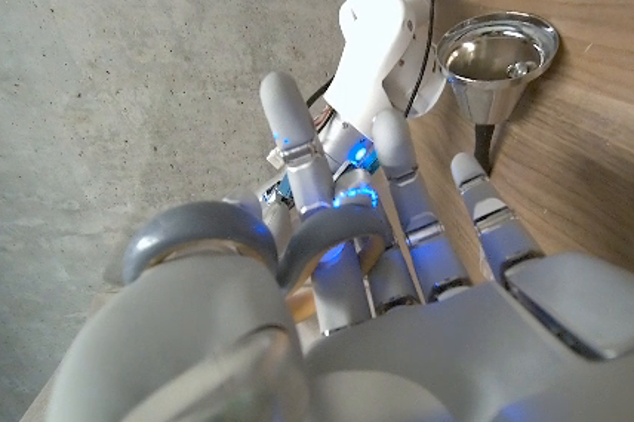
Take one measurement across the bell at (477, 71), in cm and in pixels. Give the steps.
Actual size ≈ 7.0 cm
Opposite edges: (437, 47), (520, 97)
Size in the image = √((520 - 437)² + (97 - 47)²) = 97 px
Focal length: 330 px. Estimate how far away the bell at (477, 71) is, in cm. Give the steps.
Depth = focal length · actual size / size in the image = 330 · 7.0 / 97 = 23.8 cm
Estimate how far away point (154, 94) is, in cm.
80.4
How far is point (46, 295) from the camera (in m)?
1.030
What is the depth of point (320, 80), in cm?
84.9
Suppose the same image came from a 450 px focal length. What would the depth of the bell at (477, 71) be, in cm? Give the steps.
Depth = focal length · actual size / size in the image = 450 · 7.0 / 97 = 32.5 cm
